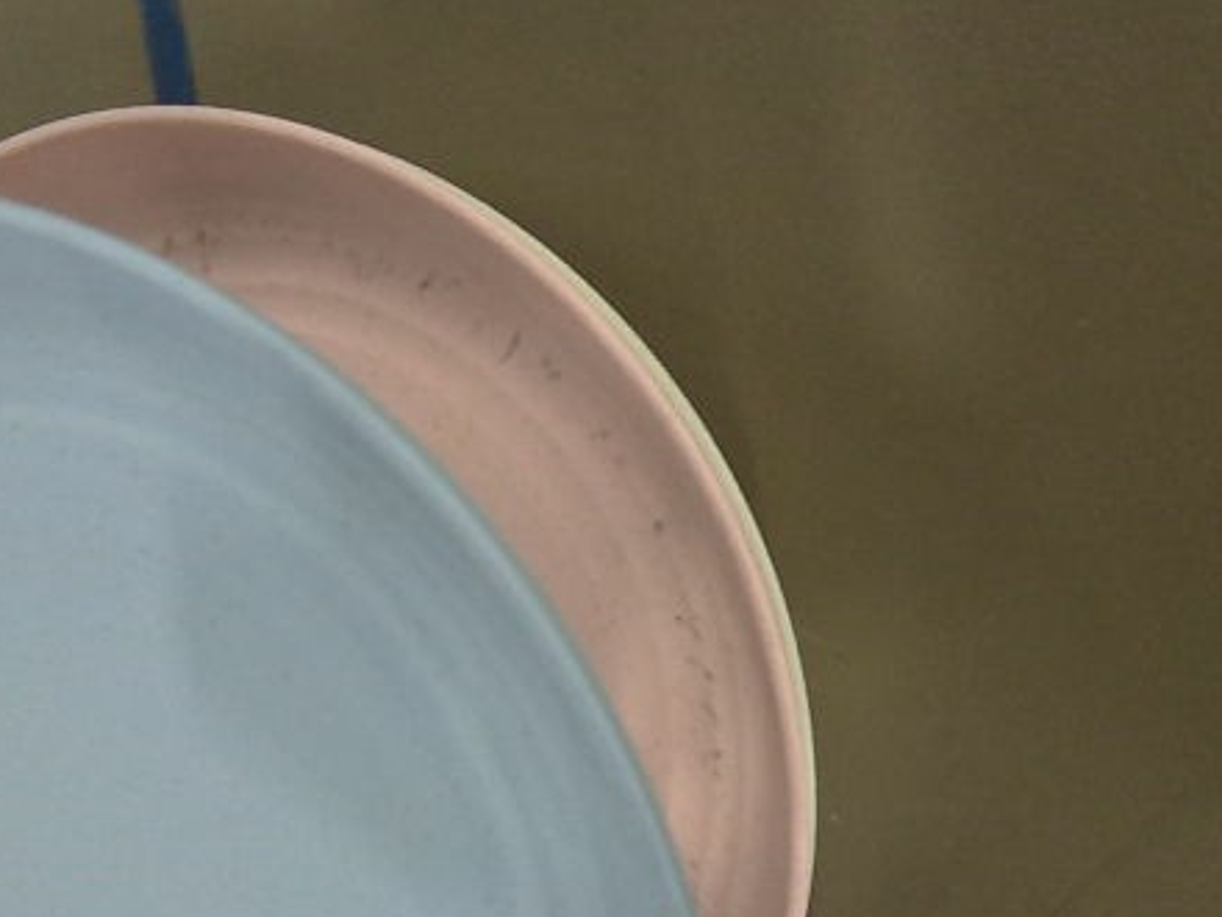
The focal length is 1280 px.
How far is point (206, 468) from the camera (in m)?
0.167
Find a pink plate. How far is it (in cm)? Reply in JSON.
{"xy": [362, 254], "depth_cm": 22.3}
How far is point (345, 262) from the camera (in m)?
0.226
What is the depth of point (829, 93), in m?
0.215
